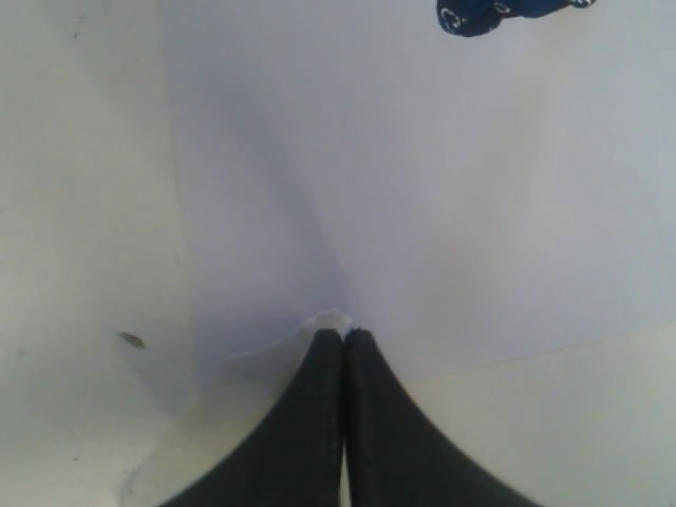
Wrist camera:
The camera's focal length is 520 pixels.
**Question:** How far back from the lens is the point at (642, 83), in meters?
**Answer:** 0.153 meters

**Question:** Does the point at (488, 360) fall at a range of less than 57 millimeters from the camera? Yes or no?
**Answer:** no

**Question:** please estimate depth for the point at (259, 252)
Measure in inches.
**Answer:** 4.7 inches

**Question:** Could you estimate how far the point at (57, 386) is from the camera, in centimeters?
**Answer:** 10.7 centimeters

